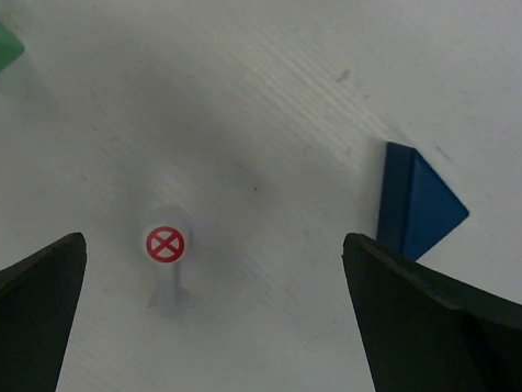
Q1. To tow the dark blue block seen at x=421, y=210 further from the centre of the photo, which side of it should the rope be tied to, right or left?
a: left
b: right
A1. b: right

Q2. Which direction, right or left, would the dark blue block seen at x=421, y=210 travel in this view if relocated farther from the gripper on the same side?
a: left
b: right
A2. b: right

